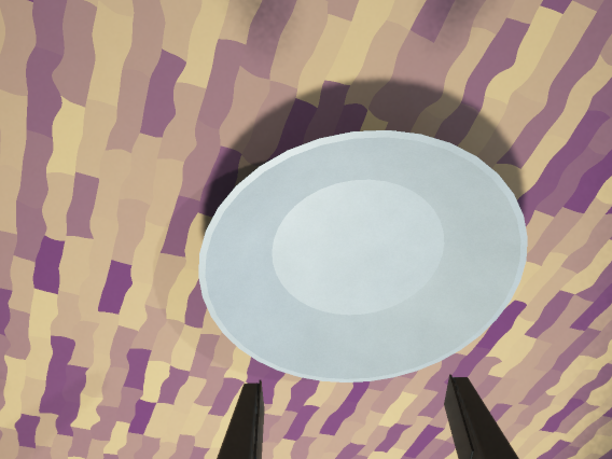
[INFO] farther one between the surface at (337,435) and the surface at (429,287): the surface at (337,435)
[INFO] viewer distance to the plate near (362,255): 27.2 cm
[INFO] the surface at (230,346) camera depth: 31.3 cm
[INFO] the surface at (584,11) depth: 21.1 cm
[INFO] the surface at (179,268) z-depth: 27.7 cm
[INFO] depth reading for the surface at (161,178): 24.6 cm
[INFO] est. distance the surface at (230,346) to the plate near (362,255): 9.9 cm
[INFO] real distance the surface at (179,268) to the surface at (429,287): 13.0 cm
